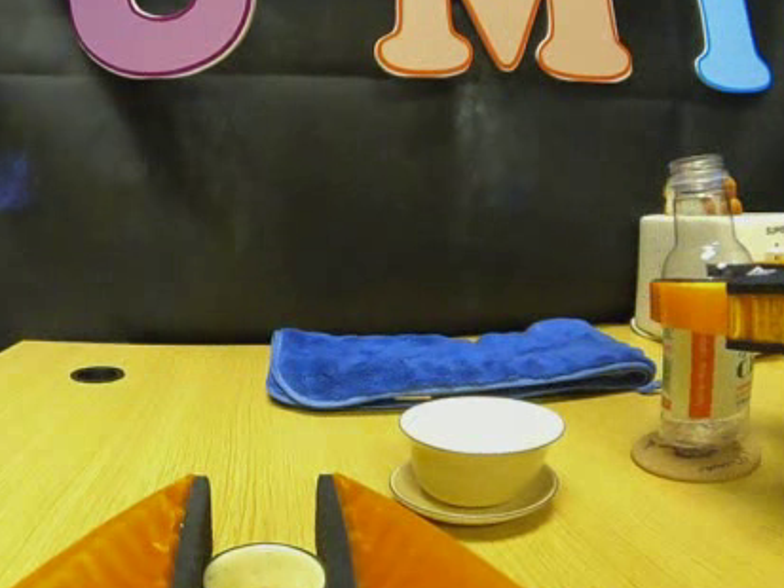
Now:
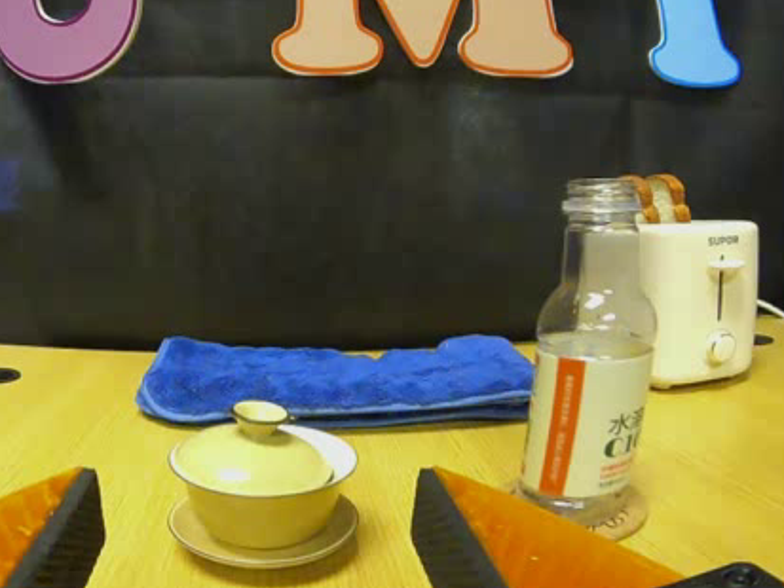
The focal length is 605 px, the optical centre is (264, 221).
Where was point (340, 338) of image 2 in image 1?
[437, 325]
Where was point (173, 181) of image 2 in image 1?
[272, 176]
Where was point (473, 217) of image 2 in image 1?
[548, 211]
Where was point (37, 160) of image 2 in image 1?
[124, 155]
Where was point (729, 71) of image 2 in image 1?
[763, 78]
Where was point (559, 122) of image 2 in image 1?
[619, 124]
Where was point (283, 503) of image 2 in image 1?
[517, 460]
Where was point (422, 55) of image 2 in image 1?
[506, 60]
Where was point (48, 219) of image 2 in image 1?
[142, 214]
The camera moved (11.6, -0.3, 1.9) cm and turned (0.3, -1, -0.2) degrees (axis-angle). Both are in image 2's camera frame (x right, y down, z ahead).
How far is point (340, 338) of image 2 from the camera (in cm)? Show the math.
Same point in image 1: (437, 325)
Lens distortion: too large to triangulate
Depth ~ 65.0 cm
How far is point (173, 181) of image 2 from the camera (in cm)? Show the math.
Same point in image 1: (272, 176)
Lens distortion: small
Without the rotation = (272, 176) rotated by (-0.3, 1, 0.2) degrees = (283, 179)
Shift in x = 283 - 173 = 110 px
Pixels from centre = 283 - 264 = 19 px
Depth = (focal length * move right - pixels from centre * move ahead) / shift = (605 * 11.6 - 19 * 1.9) / 110 = (7018 - 36.1) / 110 = 6981.9 / 110 = 63.5 cm
